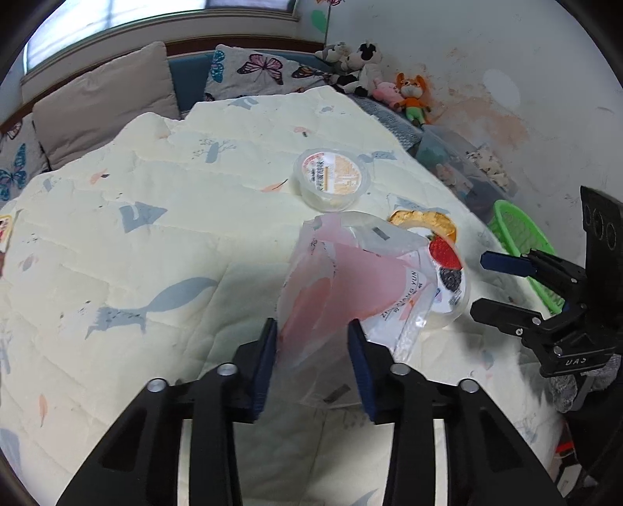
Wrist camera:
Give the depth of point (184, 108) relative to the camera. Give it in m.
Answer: approx. 0.739 meters
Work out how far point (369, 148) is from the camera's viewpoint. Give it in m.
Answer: approx. 0.317 meters
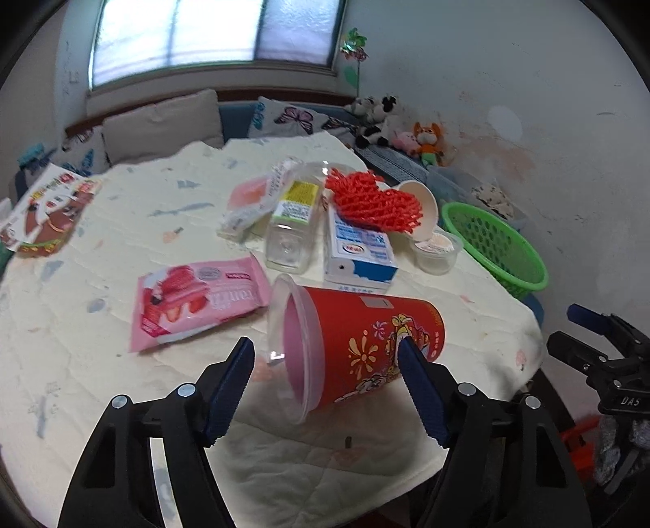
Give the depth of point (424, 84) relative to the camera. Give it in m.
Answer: approx. 1.024 meters
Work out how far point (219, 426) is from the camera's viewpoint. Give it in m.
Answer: approx. 0.068 meters
